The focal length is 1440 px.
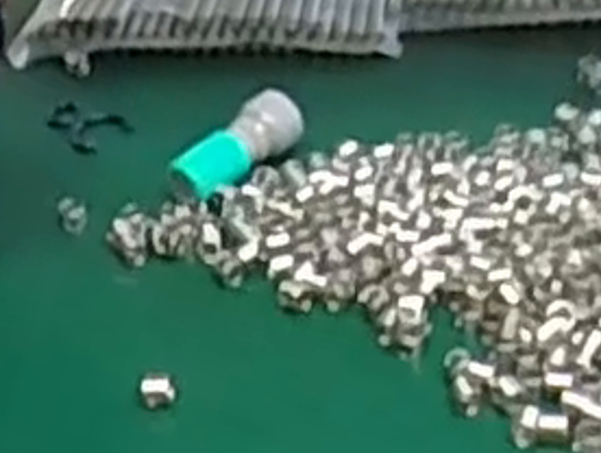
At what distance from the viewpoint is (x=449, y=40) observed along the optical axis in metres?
0.695

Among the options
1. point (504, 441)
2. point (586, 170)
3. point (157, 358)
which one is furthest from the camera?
point (586, 170)

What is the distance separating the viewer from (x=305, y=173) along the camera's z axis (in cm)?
59.5

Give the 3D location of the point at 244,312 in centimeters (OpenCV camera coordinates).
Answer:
(-2.0, 3.2, 53.7)

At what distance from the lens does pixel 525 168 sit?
58.1cm

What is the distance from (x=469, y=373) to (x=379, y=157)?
14.3 centimetres

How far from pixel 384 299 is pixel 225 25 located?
0.227 metres

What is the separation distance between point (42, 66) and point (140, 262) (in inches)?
6.86

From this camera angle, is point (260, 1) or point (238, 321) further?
point (260, 1)

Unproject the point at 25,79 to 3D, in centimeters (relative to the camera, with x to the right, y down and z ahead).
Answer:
(-12.9, -6.9, 69.5)

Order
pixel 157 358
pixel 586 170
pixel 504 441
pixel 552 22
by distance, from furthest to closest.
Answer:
pixel 552 22 → pixel 586 170 → pixel 157 358 → pixel 504 441

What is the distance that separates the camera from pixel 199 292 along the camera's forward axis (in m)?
0.549

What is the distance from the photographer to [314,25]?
69.7 cm

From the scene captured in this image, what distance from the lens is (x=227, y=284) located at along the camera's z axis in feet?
1.802

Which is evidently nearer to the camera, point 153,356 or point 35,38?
point 153,356

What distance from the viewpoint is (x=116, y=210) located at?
0.586 metres

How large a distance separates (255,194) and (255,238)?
0.099 ft

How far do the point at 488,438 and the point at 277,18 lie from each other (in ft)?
0.986

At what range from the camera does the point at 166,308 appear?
21.47 inches

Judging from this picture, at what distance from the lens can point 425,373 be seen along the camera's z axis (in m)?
0.493

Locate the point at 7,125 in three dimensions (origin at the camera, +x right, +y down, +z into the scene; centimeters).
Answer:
(-13.1, -4.6, 66.5)

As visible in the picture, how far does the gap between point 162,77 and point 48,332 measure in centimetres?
18.5

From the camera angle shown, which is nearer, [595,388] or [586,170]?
[595,388]
